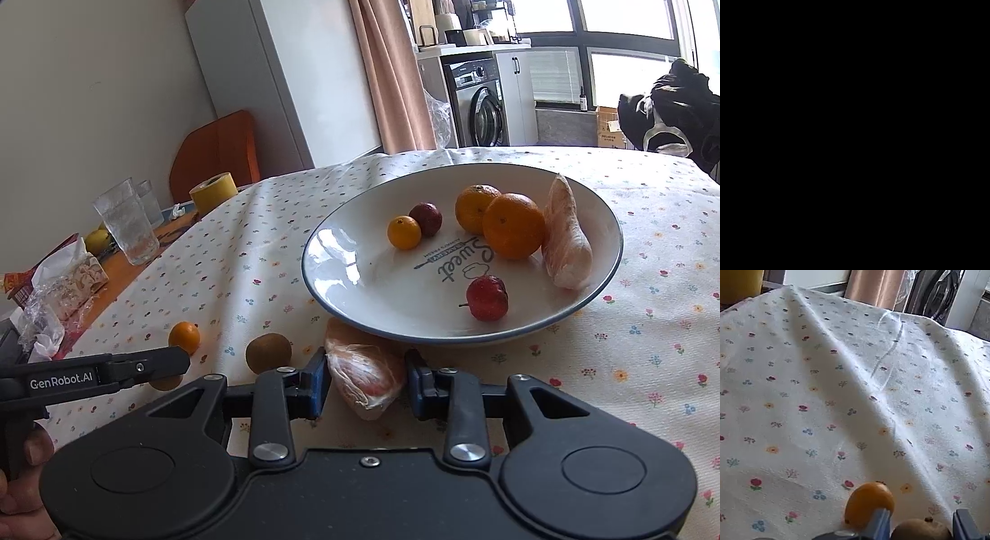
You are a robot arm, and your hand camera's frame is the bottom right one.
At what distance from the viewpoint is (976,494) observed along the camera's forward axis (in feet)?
0.800

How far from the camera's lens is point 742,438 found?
23.7cm

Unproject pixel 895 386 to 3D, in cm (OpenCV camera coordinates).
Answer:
(3.7, -1.8, 34.6)

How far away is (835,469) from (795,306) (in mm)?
272

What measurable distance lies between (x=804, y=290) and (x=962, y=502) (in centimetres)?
40.8

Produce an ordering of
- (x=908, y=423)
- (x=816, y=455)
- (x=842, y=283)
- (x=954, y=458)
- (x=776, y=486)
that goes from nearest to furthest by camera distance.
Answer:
(x=776, y=486) → (x=816, y=455) → (x=954, y=458) → (x=908, y=423) → (x=842, y=283)

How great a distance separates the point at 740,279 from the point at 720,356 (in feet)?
0.546

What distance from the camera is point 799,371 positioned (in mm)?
330

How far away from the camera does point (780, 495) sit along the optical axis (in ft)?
0.675

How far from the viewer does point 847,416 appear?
0.927 feet

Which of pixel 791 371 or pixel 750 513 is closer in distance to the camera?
pixel 750 513

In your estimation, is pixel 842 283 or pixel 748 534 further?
pixel 842 283

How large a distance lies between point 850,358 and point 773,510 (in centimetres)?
19.3

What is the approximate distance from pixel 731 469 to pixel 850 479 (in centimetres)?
7.4

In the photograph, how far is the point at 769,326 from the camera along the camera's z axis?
0.388 metres

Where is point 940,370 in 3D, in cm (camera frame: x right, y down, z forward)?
(9.4, -3.8, 40.2)

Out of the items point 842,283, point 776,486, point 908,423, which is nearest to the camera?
point 776,486

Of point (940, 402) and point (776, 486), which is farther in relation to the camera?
point (940, 402)

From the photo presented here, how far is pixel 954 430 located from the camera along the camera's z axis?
0.308m

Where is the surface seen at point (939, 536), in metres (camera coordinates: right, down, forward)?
(0.028, 0.046, 0.122)

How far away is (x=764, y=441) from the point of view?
0.786ft

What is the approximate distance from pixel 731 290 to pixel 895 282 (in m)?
0.982

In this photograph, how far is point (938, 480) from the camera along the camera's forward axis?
250 millimetres
